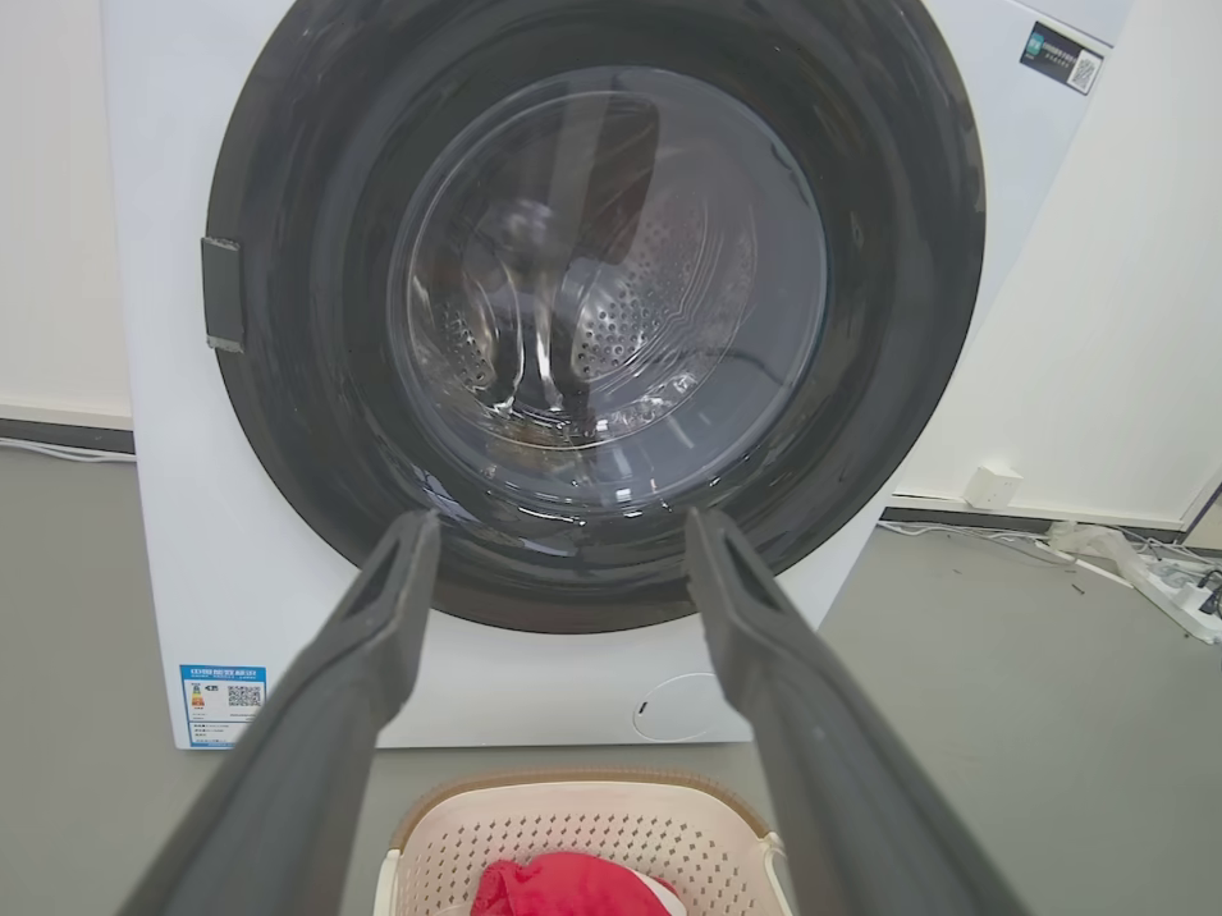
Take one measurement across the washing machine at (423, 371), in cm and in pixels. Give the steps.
Real size ~ 54.5 cm
Edges: (131, 371), (952, 371)
Apparent size = 952 - 131 = 821 px
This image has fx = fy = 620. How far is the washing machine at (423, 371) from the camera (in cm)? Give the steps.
Depth = focal length * real size / apparent size = 620 * 54.5 / 821 = 41.2 cm
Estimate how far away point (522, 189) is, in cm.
39.2
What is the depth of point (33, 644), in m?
0.62
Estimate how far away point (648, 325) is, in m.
0.47
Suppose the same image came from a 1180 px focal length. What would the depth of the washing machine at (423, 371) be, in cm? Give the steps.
Depth = focal length * real size / apparent size = 1180 * 54.5 / 821 = 78.3 cm
